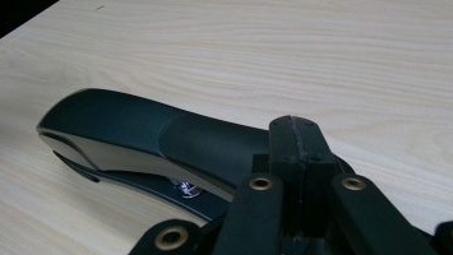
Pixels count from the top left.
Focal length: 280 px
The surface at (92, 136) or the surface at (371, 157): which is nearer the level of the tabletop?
The surface at (371, 157).
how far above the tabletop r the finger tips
About 83 millimeters.
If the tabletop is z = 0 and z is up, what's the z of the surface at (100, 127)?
About 59 millimeters.
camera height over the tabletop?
About 175 millimeters.
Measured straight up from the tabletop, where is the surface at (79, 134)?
About 58 millimeters.
